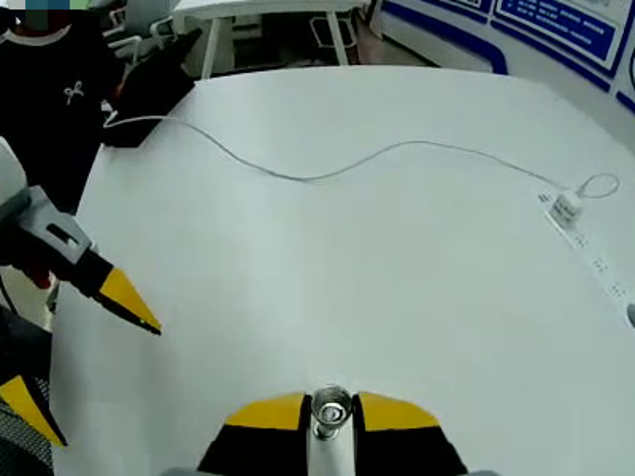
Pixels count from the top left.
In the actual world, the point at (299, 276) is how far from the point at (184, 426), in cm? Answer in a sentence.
The straight-line distance between the point at (299, 276) and the point at (184, 426) is 15.6 centimetres.
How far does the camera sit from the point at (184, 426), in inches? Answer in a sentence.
From the lens, the point at (184, 426) is about 7.6 inches away.
